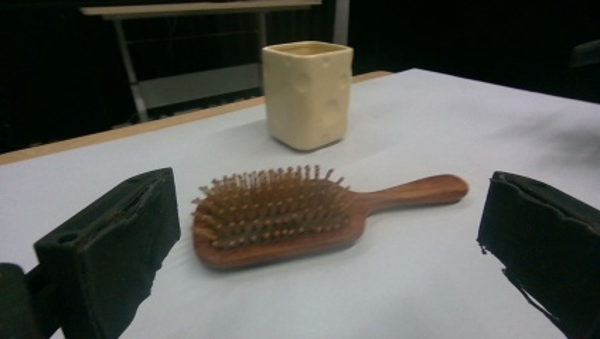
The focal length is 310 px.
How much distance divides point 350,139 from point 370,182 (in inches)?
4.13

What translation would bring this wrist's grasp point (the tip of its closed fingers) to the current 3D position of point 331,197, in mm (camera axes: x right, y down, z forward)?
(16, 20, 137)

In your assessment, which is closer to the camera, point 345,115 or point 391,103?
point 345,115

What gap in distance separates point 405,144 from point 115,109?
63.23 inches

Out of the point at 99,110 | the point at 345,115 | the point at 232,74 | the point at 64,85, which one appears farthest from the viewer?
the point at 232,74

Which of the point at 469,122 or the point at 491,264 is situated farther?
the point at 469,122

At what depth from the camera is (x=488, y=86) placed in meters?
0.585

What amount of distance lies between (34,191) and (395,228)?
350 millimetres

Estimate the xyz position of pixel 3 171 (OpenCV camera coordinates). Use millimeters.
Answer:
(-330, 2, 340)

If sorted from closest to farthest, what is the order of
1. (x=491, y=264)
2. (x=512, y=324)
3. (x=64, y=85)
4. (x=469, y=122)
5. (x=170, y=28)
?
(x=512, y=324)
(x=491, y=264)
(x=469, y=122)
(x=64, y=85)
(x=170, y=28)

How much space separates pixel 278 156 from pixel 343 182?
0.299ft

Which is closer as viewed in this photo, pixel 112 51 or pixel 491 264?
pixel 491 264

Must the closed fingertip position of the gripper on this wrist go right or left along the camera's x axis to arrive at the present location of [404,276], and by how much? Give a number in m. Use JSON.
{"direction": "right", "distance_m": 0.062}

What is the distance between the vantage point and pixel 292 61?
1.034 ft

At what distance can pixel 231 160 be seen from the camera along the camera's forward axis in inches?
14.03

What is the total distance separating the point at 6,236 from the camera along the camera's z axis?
25.0cm

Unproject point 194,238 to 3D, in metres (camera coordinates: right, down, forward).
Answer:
(-0.078, 0.051, 0.227)

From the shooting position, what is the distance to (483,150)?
1.210ft

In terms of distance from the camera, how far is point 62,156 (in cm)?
36.9

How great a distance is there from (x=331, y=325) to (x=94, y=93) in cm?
153.2

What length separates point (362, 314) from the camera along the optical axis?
18.7 cm

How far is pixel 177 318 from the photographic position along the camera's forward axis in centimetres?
18.6

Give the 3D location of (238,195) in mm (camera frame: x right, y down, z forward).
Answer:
(-48, 20, 240)

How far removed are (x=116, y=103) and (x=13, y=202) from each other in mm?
1464

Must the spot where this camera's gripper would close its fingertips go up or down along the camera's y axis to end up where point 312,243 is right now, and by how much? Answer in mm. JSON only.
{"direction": "down", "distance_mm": 51}

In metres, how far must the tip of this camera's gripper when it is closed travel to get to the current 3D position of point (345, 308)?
0.118

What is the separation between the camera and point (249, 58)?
5.915ft
